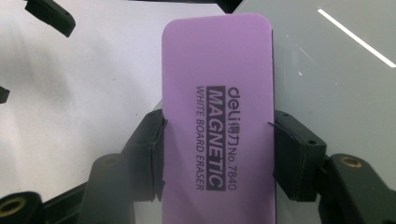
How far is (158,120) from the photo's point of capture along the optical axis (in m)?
0.082

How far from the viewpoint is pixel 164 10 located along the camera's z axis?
1.307ft

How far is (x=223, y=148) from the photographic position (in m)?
0.077

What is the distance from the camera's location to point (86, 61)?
0.270 metres

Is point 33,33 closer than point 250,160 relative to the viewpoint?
No

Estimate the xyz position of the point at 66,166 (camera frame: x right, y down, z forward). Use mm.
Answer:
(-125, 52, 193)

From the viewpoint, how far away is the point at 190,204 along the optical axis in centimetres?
7.8

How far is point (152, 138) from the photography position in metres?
0.070

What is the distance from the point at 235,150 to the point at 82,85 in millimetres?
236

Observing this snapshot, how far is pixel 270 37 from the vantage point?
0.077 metres

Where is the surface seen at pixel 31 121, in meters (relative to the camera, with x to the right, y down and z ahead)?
(-0.169, 0.010, 0.205)

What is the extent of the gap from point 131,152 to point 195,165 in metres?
0.025

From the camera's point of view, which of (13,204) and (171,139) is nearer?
(13,204)

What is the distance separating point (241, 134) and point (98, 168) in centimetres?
5.0

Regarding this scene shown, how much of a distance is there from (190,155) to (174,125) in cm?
1.3

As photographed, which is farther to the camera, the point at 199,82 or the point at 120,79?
the point at 120,79

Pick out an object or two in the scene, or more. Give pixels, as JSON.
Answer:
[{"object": "glossy board", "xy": [337, 93]}]

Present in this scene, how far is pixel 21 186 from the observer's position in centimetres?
17.3
